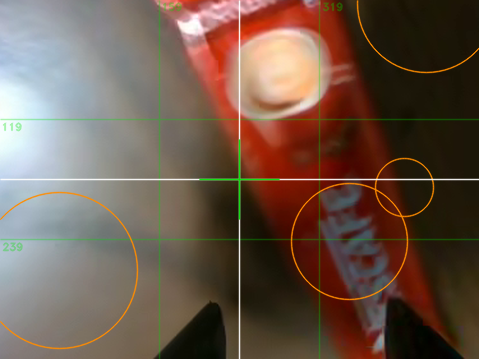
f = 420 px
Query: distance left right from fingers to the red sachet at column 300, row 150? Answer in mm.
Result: Right: 1mm
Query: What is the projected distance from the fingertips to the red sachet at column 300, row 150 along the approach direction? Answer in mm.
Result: About 10mm
